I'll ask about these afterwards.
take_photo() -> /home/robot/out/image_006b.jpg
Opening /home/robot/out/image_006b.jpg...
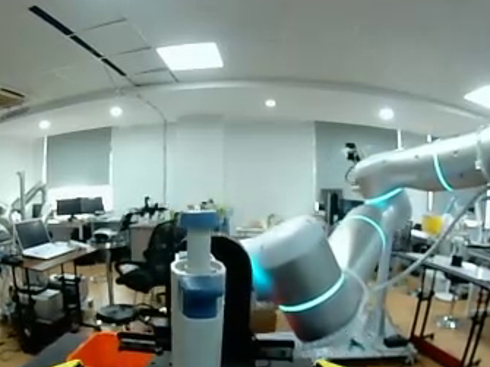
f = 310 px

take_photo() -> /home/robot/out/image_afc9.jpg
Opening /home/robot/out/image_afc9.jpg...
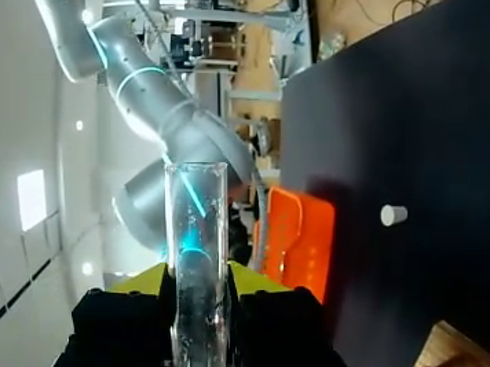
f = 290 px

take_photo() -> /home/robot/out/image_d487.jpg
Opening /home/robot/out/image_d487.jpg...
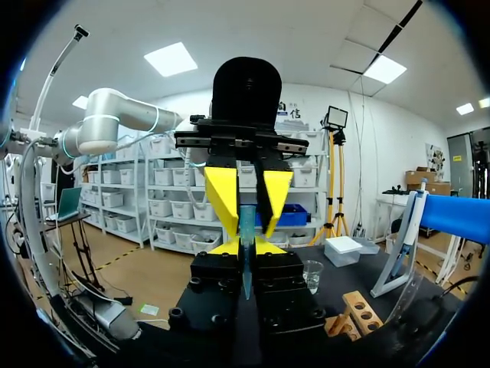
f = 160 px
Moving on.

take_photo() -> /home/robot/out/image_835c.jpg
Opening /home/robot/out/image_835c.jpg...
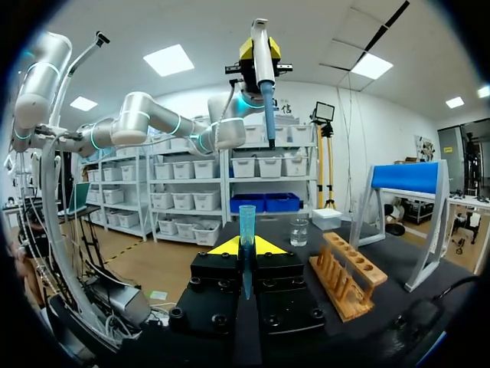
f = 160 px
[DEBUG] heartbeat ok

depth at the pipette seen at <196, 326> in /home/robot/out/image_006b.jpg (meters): 0.12
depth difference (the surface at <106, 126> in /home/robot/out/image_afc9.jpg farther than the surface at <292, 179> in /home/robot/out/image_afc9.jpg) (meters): 4.13
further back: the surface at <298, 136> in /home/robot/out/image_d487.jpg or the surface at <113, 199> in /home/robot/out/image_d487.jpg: surface at <113, 199> in /home/robot/out/image_d487.jpg
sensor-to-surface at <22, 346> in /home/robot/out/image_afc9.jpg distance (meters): 1.98
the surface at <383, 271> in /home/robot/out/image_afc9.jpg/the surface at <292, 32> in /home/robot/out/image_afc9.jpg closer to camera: surface at <383, 271> in /home/robot/out/image_afc9.jpg
